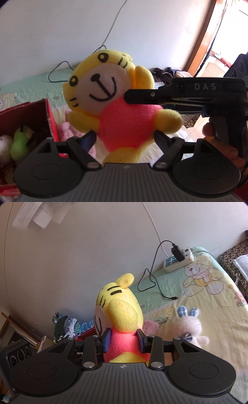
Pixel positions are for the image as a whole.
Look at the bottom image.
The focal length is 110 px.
Say the depth of the white power strip at (178, 260). Use centimeters. A rough figure will do.
46 cm
Find which of the pale yellow-green bedsheet at (209, 326) and the point at (29, 336) lies farther from the camera.
the point at (29, 336)
Straight-line distance, the white power strip at (178, 260) to the pale yellow-green bedsheet at (209, 326), in centimeters? A rough figure will do.
33 cm
